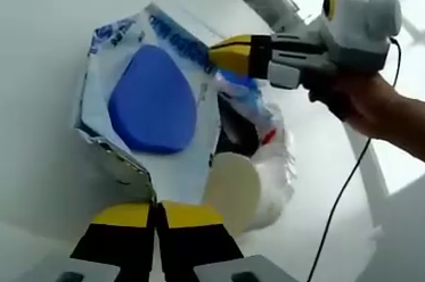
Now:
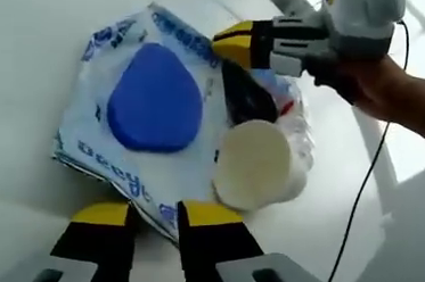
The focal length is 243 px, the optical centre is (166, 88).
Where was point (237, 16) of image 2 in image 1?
[221, 35]
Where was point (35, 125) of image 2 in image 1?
[12, 160]
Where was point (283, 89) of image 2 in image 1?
[265, 118]
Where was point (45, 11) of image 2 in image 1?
[23, 41]
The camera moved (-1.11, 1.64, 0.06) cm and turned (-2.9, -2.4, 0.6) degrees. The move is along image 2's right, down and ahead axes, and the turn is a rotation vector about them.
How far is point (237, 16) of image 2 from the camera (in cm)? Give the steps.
Match in image 1: (221, 35)
Lens distortion: too large to triangulate
Depth ≈ 47.0 cm
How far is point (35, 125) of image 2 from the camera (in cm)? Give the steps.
Match in image 1: (12, 160)
Lens distortion: too large to triangulate
Depth ≈ 12.6 cm
